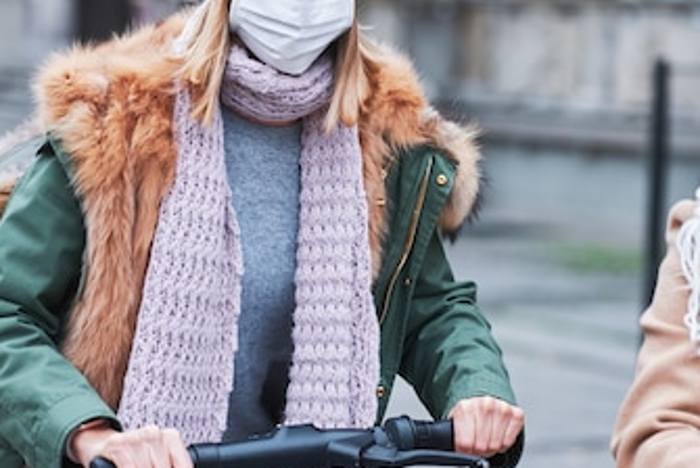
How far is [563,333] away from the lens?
25.1 meters

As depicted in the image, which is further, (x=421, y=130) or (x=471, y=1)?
(x=471, y=1)

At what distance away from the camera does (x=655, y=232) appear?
684 inches

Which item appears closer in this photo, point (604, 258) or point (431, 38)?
point (604, 258)

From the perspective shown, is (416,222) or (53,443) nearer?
(53,443)

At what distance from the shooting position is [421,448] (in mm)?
6042

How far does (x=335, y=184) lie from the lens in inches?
263

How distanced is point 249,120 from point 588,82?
33002mm

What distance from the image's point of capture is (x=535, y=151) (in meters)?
40.8

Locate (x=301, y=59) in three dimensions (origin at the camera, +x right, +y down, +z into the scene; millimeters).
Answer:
(-74, -269, 6589)

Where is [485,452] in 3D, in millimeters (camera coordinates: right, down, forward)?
(196, 315, 6165)

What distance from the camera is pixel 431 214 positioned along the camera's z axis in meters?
6.91

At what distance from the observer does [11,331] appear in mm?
6134

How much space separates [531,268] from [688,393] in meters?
25.9

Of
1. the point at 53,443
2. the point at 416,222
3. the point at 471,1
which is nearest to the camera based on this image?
the point at 53,443

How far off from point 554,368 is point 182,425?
53.5 feet

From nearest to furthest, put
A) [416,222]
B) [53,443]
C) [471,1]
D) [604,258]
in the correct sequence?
[53,443]
[416,222]
[604,258]
[471,1]

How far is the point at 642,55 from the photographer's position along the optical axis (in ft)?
126

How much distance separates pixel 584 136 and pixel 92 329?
3294 centimetres

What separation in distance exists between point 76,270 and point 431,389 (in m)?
0.69

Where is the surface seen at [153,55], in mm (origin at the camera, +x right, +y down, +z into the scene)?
(-307, -280, 6700)

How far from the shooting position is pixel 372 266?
6755mm

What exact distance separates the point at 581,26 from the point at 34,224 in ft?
110
